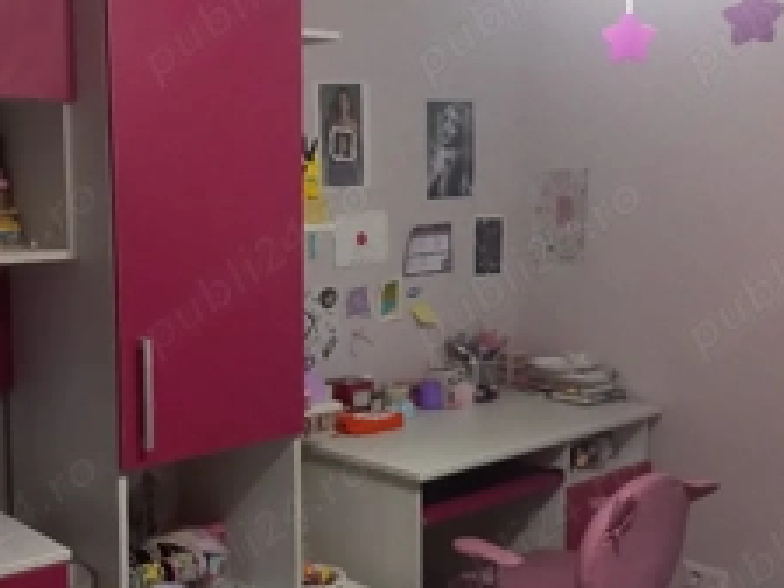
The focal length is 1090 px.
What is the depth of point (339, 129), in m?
2.959
